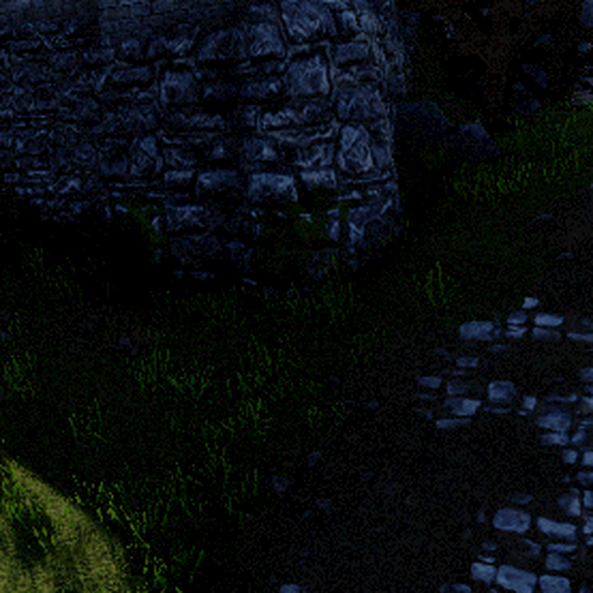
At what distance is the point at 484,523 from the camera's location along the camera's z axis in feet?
23.1

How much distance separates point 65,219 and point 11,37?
3452mm

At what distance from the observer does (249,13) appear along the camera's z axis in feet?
38.2

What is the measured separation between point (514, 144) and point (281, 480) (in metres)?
9.51

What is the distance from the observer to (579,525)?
6894 millimetres

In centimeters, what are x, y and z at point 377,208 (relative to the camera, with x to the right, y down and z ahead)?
(115, -124, 1150)

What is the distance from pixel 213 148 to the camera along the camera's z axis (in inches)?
475

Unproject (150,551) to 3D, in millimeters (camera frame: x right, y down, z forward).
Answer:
(-1637, 2889, 7241)

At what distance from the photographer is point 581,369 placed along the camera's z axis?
28.4 ft

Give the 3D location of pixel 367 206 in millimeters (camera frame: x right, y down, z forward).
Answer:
(980, -1263, 11402)

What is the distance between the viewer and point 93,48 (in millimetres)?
12861

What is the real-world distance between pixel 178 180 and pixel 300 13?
3148mm

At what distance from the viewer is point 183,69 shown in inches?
478

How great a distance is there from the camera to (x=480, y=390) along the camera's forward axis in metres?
8.65

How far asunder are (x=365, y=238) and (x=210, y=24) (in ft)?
14.2

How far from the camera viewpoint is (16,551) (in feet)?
23.1

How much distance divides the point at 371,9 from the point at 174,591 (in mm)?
11172
